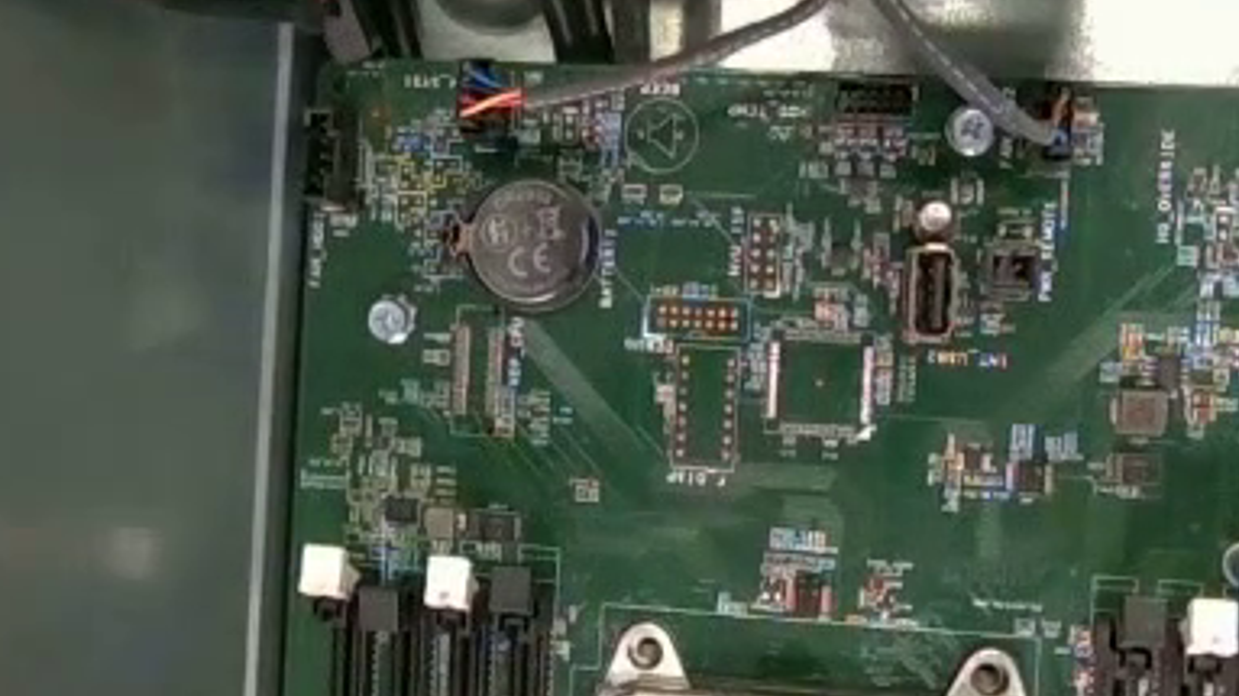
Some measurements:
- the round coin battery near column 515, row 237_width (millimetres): 22
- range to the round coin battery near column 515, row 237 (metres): 0.209
